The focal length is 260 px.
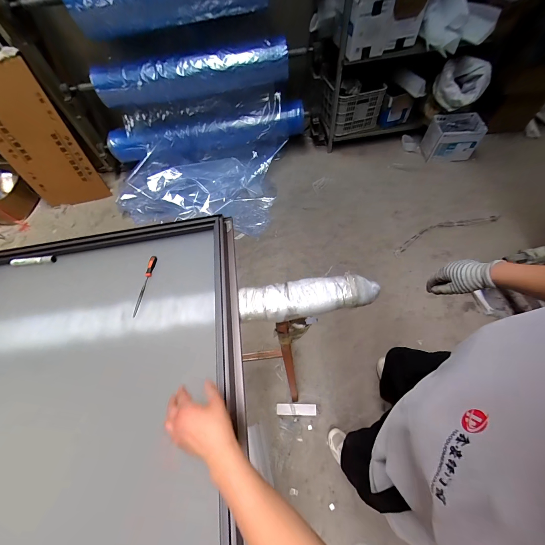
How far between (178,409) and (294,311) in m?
0.328

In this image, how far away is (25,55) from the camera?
1.489m

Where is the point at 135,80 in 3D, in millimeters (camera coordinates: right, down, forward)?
(-838, -1170, 1572)

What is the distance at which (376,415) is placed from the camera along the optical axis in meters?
1.236

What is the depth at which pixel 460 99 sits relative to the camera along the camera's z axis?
1810 mm

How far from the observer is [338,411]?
4.116ft

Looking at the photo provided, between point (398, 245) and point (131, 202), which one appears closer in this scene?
point (398, 245)

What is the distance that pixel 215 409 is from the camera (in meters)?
0.379

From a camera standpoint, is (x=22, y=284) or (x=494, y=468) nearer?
(x=494, y=468)

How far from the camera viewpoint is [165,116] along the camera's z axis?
6.145ft

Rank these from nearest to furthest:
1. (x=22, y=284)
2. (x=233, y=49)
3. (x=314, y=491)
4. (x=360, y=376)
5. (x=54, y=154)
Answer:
1. (x=22, y=284)
2. (x=314, y=491)
3. (x=360, y=376)
4. (x=233, y=49)
5. (x=54, y=154)

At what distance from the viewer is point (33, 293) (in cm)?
71.1

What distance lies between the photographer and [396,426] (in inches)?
13.33

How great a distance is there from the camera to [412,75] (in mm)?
1712

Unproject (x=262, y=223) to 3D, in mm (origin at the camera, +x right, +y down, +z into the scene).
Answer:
(-73, -349, 1845)

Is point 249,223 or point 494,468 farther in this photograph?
point 249,223

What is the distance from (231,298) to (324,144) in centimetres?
204.6

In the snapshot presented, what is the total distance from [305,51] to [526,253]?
1724mm

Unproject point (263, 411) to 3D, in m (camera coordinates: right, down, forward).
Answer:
(-0.046, 0.683, 1.263)

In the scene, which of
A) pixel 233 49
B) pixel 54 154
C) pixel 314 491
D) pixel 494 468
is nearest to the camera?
pixel 494 468

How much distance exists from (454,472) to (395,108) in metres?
2.334

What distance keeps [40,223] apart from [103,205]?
0.498m

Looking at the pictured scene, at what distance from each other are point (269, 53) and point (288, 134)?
53.2 cm
